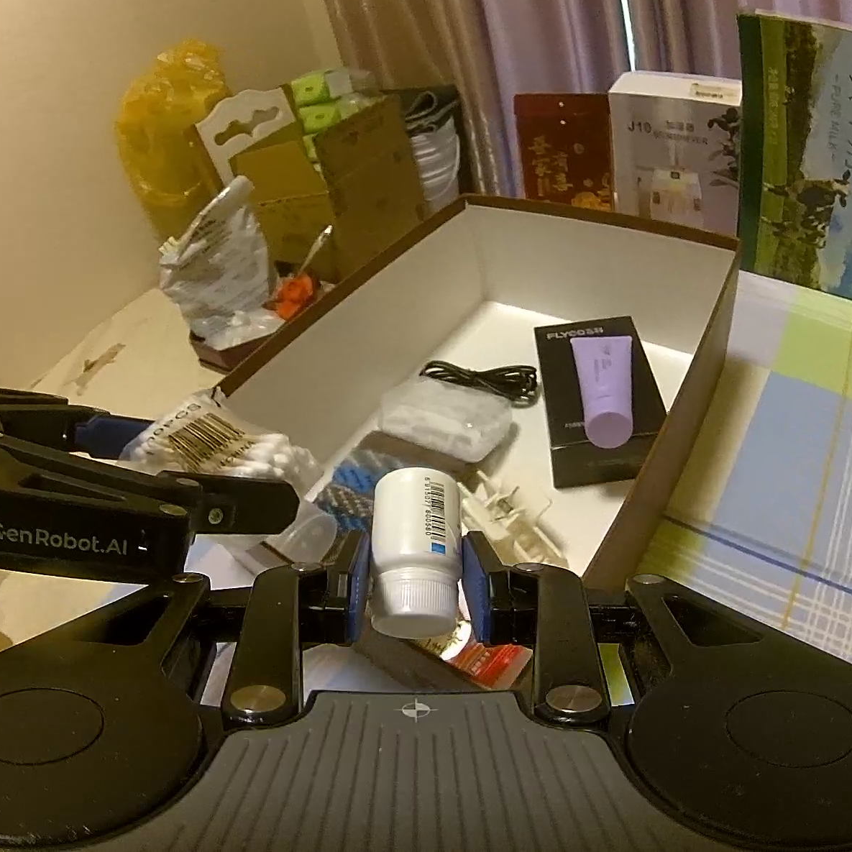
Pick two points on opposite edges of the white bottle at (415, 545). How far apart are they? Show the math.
True span ≈ 4.4 cm
Edge pixels: (415, 467), (417, 638)
Span in the image = √((417 − 415)² + (638 − 467)²) = 171 px
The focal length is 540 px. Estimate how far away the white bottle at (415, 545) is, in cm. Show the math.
Distance from the camera = focal length × true span / span in the image = 540 × 4.4 / 171 = 13.9 cm
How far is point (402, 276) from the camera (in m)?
0.41
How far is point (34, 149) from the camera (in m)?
1.04
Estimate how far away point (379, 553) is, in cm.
12.9
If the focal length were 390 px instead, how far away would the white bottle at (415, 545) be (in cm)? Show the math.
Distance from the camera = focal length × true span / span in the image = 390 × 4.4 / 171 = 10.0 cm
